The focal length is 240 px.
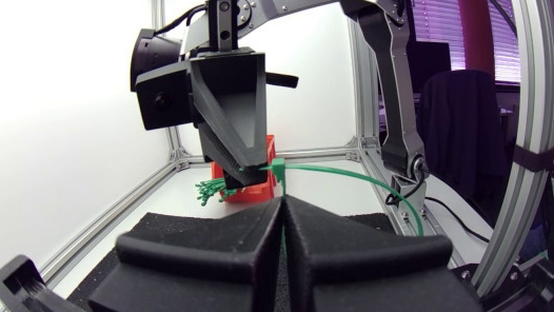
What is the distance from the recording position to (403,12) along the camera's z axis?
285 mm

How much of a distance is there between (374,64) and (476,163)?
2.451ft

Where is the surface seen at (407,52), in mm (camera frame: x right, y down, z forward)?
(1002, -781, 1511)

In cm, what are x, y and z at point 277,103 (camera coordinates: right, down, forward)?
(0.2, -18.0, 81.4)

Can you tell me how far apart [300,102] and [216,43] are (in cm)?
67.8

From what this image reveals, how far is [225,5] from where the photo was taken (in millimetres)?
128

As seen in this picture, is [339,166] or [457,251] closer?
[457,251]

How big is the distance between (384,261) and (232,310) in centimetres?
2.9

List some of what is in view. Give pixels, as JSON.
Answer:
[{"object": "tie", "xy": [356, 174]}]

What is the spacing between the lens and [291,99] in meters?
0.803

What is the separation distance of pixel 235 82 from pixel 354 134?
0.740m

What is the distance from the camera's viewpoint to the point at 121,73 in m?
0.615

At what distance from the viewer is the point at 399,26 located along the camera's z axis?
291 mm

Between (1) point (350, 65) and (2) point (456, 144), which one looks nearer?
(1) point (350, 65)

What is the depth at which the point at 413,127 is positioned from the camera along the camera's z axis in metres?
0.358

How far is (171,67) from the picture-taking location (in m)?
0.167

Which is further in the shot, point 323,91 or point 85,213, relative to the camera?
point 323,91

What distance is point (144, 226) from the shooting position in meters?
0.507
